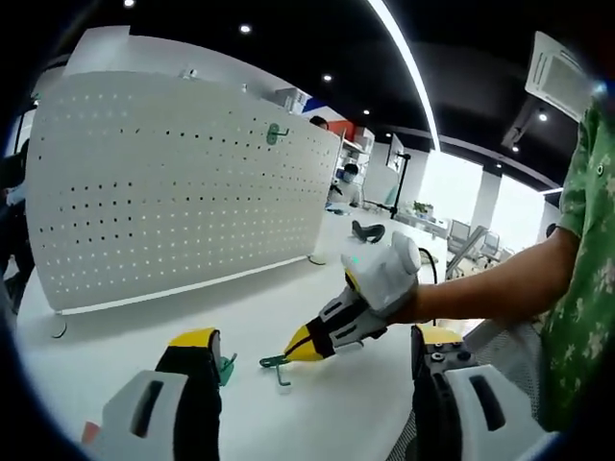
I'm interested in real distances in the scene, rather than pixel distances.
[request] Determine the distance from pixel (216,104) to pixel (208,324).
[reply] 36 centimeters
[request] Determine the distance from pixel (469,143) to pixel (432,160).
[reply] 131 centimeters
[request] Determine the distance from pixel (242,136) to pixel (281,114).
[reply] 10 centimeters
[request] camera to pixel (216,104) distance pls
[reply] 25 centimeters
